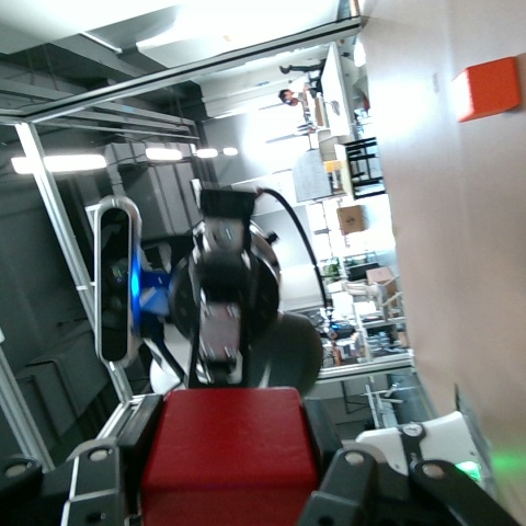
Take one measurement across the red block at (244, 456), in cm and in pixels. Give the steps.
Physical size ≈ 4.8 cm
Edges: (149, 458), (312, 456)
Size in the image = sqrt((312 - 149)^2 + (458 - 456)^2) = 163 px
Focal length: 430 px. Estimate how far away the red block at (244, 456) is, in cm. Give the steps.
Distance = focal length * physical size / size in the image = 430 * 4.8 / 163 = 12.7 cm
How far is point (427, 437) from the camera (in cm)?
89.6
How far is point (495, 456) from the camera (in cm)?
75.1
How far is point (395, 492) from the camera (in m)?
0.108
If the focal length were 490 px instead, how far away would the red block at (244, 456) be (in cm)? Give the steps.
Distance = focal length * physical size / size in the image = 490 * 4.8 / 163 = 14.4 cm
